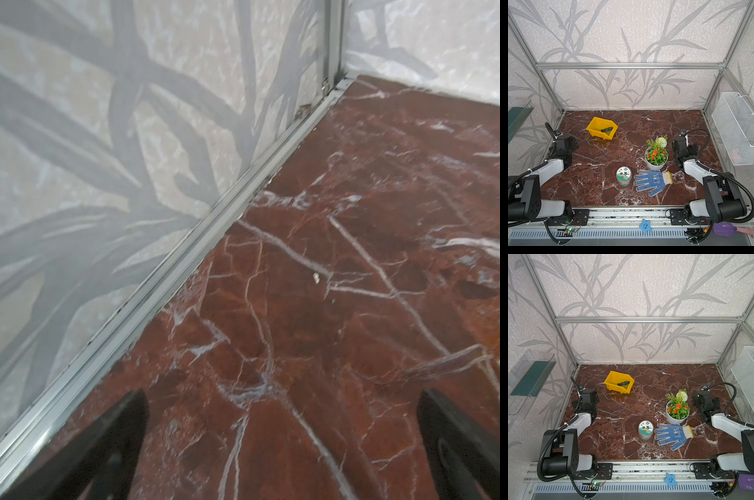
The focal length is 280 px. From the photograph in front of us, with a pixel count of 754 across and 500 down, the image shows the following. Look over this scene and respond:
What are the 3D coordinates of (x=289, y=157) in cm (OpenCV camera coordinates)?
(4.5, -9.8, 30.9)

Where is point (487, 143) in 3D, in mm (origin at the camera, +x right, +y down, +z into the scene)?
(248, -104, 265)

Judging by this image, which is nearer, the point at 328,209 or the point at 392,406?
the point at 392,406

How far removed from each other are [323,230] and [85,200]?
19.9 cm

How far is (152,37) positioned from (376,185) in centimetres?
22.6

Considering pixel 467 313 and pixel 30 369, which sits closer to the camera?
pixel 467 313

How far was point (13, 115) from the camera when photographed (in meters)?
0.19

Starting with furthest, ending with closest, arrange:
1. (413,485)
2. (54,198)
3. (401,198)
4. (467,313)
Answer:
(401,198) → (54,198) → (467,313) → (413,485)

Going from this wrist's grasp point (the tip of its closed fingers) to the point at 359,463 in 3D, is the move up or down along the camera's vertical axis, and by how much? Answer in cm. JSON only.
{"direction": "down", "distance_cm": 7.0}

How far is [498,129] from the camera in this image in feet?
0.89

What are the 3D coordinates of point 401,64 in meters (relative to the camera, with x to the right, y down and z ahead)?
(0.210, -0.241, 0.363)

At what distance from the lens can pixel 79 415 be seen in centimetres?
21.4

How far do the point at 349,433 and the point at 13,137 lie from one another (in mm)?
271

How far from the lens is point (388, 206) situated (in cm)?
24.9

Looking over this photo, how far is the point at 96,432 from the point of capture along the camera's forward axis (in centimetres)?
8.0

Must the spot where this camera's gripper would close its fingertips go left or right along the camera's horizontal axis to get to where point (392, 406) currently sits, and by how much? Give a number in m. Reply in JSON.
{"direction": "right", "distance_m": 0.081}

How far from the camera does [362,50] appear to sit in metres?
0.38

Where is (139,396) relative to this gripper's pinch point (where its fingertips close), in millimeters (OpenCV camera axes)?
(-48, -4, 5)

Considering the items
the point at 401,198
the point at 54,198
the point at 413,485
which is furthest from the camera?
the point at 401,198

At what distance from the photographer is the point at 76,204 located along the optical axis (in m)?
0.24

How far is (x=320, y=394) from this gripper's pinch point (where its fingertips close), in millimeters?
105

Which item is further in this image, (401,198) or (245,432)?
(401,198)

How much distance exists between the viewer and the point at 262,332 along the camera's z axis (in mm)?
214

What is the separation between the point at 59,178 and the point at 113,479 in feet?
0.65

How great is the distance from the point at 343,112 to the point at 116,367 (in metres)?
0.34

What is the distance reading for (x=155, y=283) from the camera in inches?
12.38

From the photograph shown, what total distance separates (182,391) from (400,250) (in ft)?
0.65
